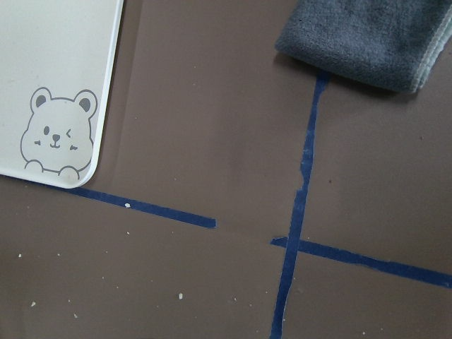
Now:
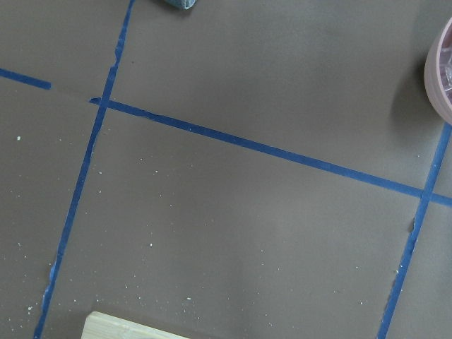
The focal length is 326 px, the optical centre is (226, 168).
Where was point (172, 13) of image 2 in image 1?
[386, 98]
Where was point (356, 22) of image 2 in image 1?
out of view
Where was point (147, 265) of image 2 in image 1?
out of view
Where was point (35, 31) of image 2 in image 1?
[190, 153]
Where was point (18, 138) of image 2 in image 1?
[180, 296]
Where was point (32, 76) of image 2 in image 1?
[190, 212]
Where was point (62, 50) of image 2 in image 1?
[226, 174]
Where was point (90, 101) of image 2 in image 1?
[273, 242]
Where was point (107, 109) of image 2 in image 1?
[299, 253]
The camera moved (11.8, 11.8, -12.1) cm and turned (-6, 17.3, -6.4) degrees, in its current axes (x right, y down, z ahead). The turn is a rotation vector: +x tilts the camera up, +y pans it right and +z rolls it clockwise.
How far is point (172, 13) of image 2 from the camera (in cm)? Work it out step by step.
Match in image 1: (386, 98)
Lens distortion: small
With the camera's turn undone = (386, 98) rotated by (6, -17.3, 6.4) degrees = (287, 82)
Disparity in x = 287 - 172 = 115 px
Pixels from centre = 287 - 226 = 61 px
Depth = (focal length * move right - pixels from centre * move ahead) / disparity = (326 * 11.8 - 61 * (-12.1)) / 115 = (3846.8 - (-738.1)) / 115 = 4584.9 / 115 = 39.9 cm
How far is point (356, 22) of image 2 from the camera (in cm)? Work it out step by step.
Match in image 1: out of view, so can't triangulate
Depth ~ 38.5 cm
